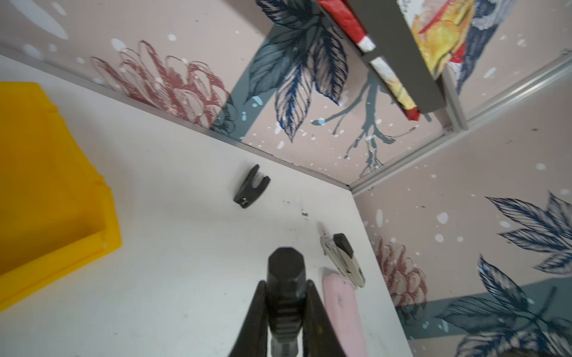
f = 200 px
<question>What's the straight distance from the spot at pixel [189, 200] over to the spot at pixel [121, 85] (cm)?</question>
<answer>Looks like 24.0 cm.</answer>
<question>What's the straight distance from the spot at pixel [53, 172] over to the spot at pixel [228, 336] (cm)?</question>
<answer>Looks like 30.1 cm.</answer>
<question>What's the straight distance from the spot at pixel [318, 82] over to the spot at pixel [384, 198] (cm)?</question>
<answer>Looks like 54.8 cm.</answer>
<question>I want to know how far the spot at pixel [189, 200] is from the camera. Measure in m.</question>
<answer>About 0.349 m from the camera.</answer>
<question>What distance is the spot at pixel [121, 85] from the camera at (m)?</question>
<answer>It's 0.372 m away.</answer>
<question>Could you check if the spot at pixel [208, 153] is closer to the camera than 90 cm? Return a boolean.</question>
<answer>True</answer>
